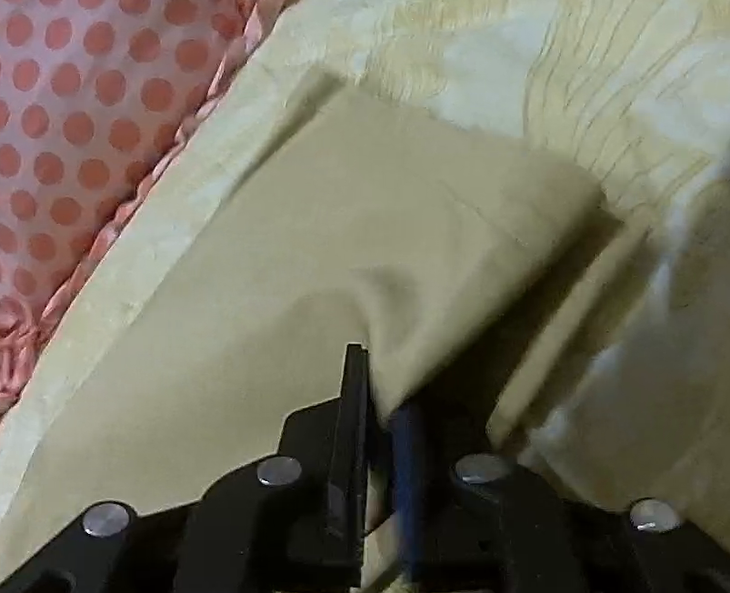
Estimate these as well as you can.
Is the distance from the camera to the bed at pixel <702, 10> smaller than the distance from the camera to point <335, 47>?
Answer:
yep
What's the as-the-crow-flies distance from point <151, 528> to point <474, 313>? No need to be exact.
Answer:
7cm
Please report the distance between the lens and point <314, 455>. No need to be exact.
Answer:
9cm
